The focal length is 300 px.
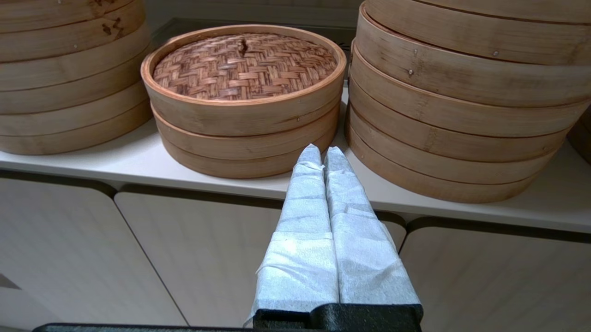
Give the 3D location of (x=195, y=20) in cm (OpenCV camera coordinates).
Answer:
(-28.1, -41.6, 81.6)

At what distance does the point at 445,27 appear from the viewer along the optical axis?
0.825 ft

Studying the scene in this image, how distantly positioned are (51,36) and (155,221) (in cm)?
26.9

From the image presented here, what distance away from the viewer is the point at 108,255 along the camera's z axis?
57.3cm

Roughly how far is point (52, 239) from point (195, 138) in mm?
445

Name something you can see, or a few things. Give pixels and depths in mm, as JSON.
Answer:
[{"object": "low steamer", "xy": [244, 138], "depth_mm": 342}, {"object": "bamboo steamer lid", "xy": [244, 67], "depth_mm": 371}, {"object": "counter", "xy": [138, 161], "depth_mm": 408}]

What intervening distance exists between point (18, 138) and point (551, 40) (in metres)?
0.602

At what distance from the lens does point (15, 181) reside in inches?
17.49

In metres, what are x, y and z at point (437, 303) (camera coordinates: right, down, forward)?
(0.235, 0.223, 0.500)

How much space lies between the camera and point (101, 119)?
1.363ft

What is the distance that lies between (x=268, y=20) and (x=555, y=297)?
84.8 centimetres

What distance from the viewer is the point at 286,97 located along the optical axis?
0.323m

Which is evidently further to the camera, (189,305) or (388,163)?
(189,305)

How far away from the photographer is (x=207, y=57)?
0.392m

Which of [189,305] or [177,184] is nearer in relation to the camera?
[177,184]

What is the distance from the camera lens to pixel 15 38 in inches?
12.59

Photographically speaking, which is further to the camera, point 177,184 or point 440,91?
point 177,184

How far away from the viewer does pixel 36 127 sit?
1.274 feet
